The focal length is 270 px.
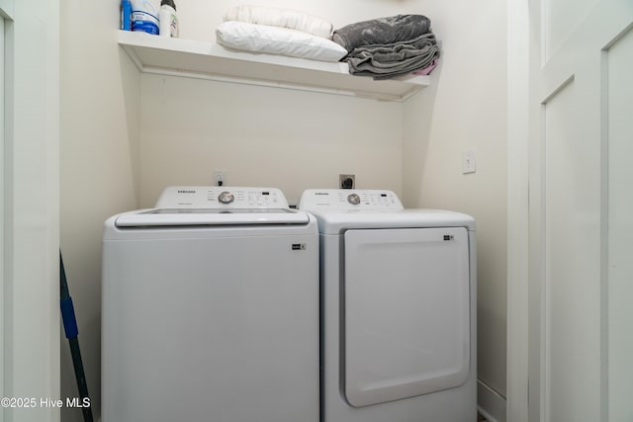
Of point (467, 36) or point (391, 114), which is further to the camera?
point (391, 114)

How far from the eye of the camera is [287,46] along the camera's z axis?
1390 millimetres

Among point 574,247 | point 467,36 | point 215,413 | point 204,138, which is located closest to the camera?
point 574,247

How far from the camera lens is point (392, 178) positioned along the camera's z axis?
1978 mm

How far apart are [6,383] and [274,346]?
0.62m

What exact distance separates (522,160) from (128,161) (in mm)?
1799

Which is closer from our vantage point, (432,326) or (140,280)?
(140,280)

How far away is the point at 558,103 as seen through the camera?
31.4 inches

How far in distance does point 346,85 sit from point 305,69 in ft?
1.24

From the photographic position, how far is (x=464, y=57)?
4.57 feet

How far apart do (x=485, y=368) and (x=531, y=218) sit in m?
0.77

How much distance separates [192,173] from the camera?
1.63 meters

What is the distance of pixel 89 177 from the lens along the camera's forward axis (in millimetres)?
989

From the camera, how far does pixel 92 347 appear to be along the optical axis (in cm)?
105

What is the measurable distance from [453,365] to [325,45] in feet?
5.32

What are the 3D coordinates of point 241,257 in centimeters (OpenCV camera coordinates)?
(-25, 15, 88)

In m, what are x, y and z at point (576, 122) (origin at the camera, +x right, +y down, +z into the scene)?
(0.67, -0.23, 0.69)

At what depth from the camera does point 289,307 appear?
92 centimetres

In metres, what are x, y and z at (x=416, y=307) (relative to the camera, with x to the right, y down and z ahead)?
(0.38, 0.37, 1.03)

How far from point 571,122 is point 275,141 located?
1.42m

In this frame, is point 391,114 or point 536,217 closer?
point 536,217

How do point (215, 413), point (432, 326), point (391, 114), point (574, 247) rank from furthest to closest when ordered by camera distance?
point (391, 114) > point (432, 326) > point (215, 413) > point (574, 247)

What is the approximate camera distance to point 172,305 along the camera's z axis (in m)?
0.83
